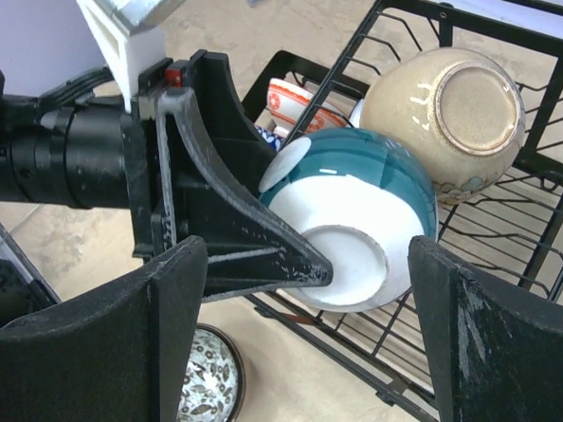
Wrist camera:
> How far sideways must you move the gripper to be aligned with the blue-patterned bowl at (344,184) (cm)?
Right: 1.8 cm
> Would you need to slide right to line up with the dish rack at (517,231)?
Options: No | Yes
Yes
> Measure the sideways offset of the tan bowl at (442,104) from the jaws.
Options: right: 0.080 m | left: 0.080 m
right: 0.080 m
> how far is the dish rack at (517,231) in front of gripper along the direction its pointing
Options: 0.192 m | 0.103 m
0.192 m
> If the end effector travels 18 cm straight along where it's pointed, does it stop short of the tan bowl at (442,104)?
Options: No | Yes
No
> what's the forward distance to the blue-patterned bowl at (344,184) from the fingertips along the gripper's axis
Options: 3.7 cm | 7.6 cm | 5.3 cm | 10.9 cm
5.3 cm
